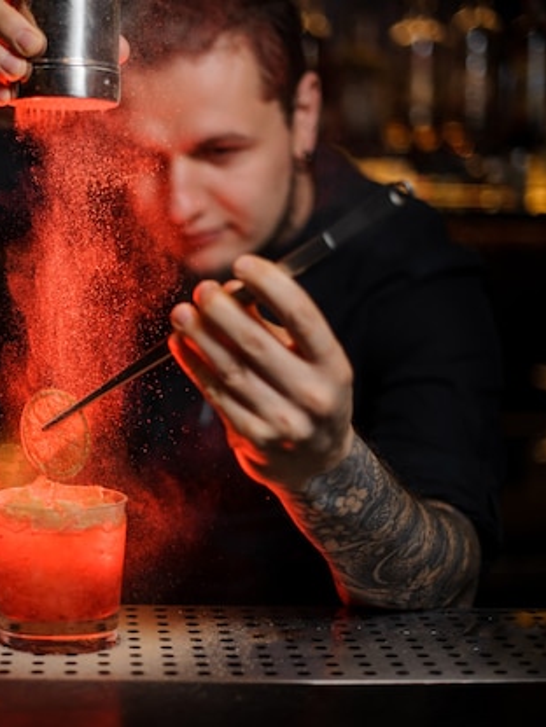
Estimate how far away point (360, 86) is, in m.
3.42
